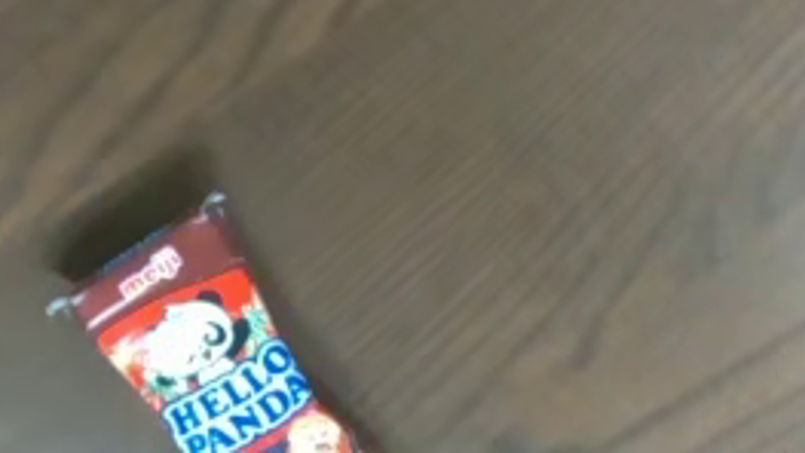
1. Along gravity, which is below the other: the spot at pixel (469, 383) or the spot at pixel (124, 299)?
the spot at pixel (469, 383)
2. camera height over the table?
40.8 centimeters
